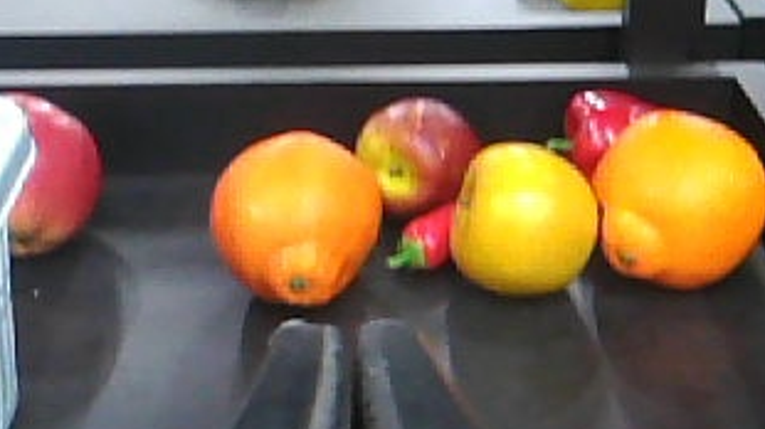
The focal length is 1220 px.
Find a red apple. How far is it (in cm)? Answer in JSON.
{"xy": [57, 203], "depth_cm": 71.9}
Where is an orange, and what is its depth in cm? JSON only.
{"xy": [297, 208], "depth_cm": 65.2}
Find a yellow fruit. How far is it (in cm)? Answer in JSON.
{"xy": [524, 240], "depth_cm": 64.8}
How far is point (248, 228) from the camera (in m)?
0.65
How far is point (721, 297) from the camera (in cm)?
67.8
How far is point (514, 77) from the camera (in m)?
0.81
